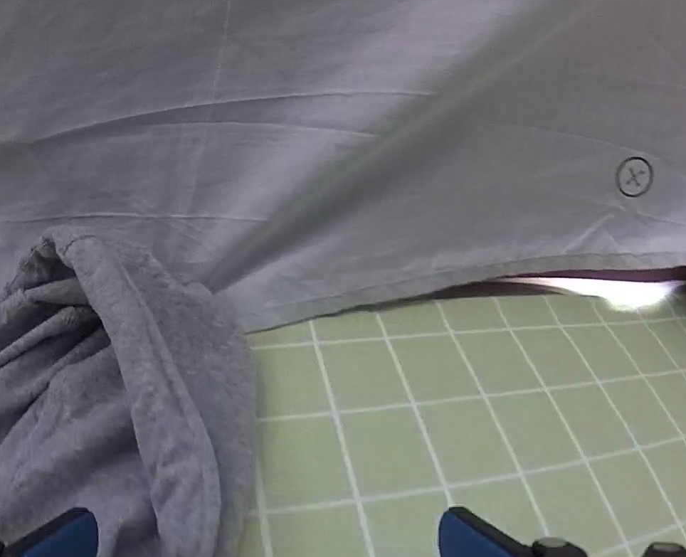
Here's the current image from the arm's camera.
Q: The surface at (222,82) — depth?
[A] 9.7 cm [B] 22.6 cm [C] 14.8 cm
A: [B]
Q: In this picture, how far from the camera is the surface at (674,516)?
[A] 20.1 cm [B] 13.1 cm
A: [A]
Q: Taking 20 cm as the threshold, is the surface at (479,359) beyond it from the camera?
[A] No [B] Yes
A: [B]
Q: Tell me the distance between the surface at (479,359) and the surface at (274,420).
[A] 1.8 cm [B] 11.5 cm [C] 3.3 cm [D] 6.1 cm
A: [B]
